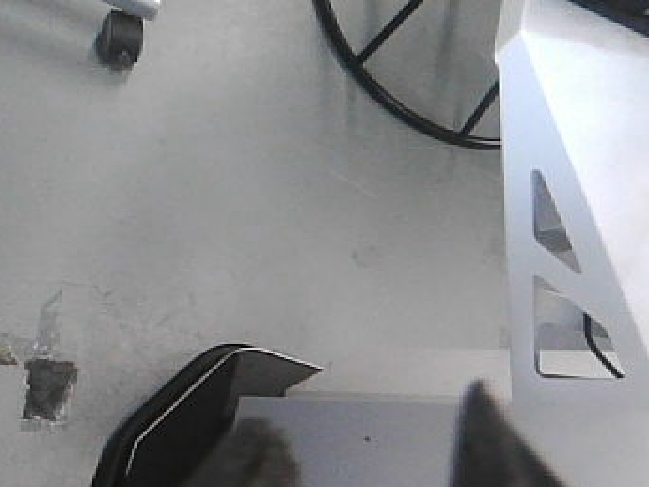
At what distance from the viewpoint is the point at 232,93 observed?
121.2cm

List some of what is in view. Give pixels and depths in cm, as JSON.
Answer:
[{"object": "castor wheel", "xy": [119, 38], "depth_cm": 112.9}]

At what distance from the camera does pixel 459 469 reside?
115 millimetres

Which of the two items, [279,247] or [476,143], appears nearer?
[279,247]

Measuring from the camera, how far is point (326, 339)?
3.762ft

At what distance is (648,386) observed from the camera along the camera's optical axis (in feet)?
1.540

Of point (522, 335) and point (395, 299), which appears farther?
point (395, 299)

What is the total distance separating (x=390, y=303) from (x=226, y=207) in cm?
24.5

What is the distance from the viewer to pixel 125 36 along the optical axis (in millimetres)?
1132

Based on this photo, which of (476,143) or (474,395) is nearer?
(474,395)

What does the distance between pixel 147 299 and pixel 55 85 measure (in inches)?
10.97

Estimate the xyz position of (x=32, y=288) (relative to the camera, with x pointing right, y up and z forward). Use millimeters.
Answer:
(-318, -50, 1033)

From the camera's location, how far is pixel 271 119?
1.223 m

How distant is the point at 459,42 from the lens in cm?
139.2

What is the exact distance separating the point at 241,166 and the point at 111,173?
163mm

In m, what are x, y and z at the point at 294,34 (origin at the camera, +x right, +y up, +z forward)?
(-0.040, 0.286, 1.282)

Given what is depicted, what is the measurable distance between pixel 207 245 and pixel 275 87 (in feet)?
0.822

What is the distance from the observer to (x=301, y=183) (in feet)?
3.965
